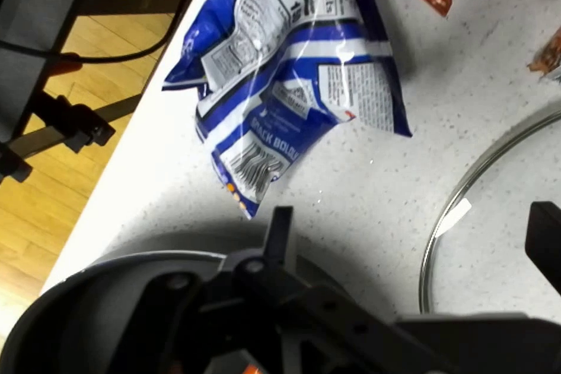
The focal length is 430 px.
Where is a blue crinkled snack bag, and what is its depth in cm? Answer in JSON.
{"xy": [302, 76], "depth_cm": 24.1}
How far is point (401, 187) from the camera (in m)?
0.306
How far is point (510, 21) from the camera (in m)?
0.266
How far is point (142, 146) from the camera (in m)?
0.299
